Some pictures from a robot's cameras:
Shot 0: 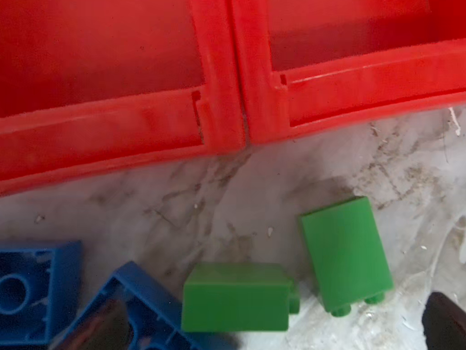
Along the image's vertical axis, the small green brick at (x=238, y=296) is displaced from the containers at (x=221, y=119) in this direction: down.
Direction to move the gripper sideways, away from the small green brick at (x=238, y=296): right.
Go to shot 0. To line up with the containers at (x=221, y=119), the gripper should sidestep left.
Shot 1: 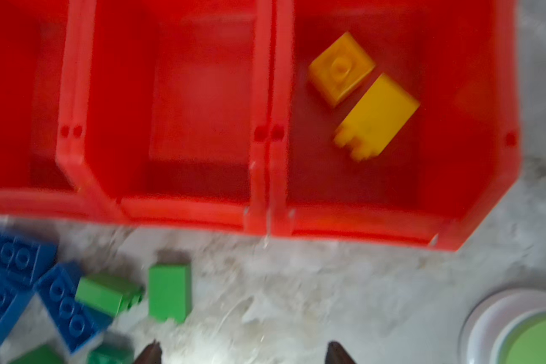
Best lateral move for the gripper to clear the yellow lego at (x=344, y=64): left.
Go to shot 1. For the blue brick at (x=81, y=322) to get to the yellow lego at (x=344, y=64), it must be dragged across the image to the right.
